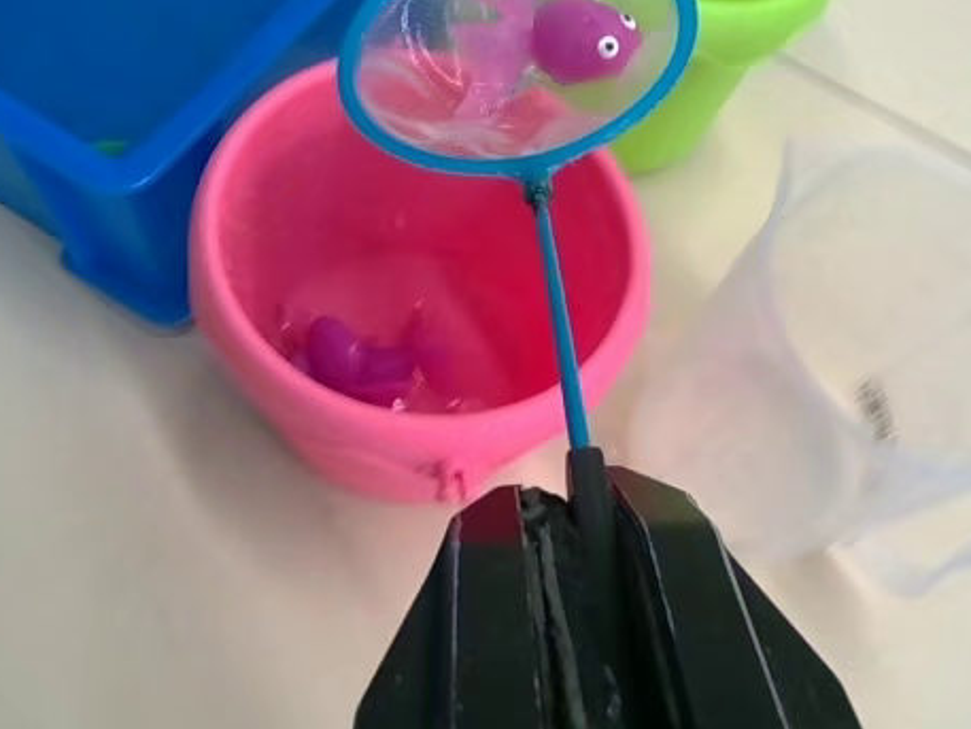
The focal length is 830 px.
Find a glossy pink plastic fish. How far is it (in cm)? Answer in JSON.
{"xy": [581, 30], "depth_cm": 17.5}
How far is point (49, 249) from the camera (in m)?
0.27
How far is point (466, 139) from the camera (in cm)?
17.5
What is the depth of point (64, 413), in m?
0.25
